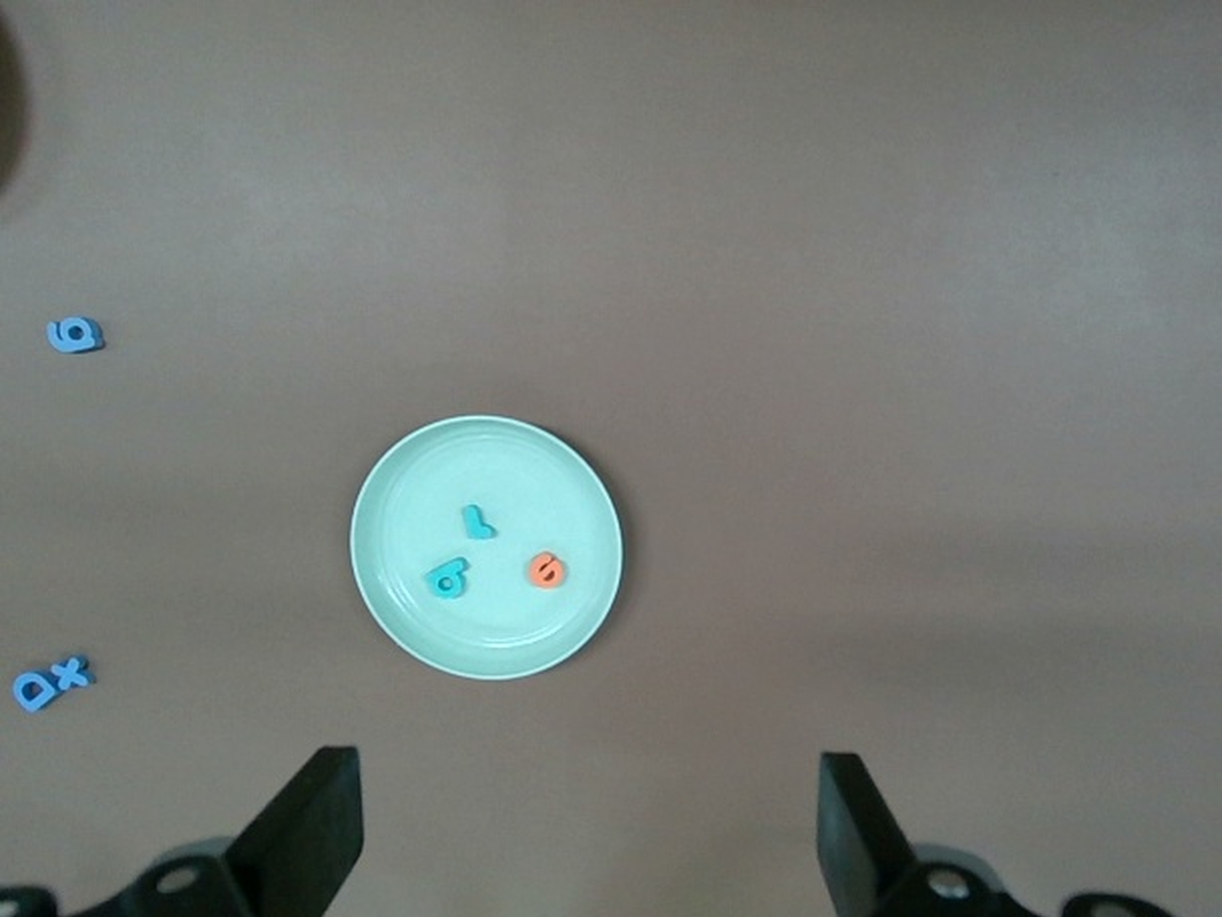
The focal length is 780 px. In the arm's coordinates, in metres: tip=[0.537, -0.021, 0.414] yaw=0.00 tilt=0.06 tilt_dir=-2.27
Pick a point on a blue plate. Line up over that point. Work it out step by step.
Blue plate: at (485, 541)
Where the gripper would land: (650, 475)
Error right in the picture: about -0.124 m
Error up in the picture: about -0.049 m
Picture right, in the arm's axes = (cos(yaw), sin(yaw)) = (cos(0.00), sin(0.00)) = (1.000, 0.000)
Picture up, in the arm's axes = (-sin(yaw), cos(yaw)) = (0.000, 1.000)
Move = error right * picture right + error up * picture up = -0.124 * (1.000, 0.000) + (-0.049) * (0.000, 1.000) = (-0.124, -0.049) m
Target = tip + move = (0.537, -0.021) + (-0.124, -0.049) = (0.413, -0.070) m
Length of the move = sqrt((-0.124)^2 + (-0.049)^2) = 0.133 m
Lined up to begin with (within 0.02 m)? 0.133 >= 0.02, so no
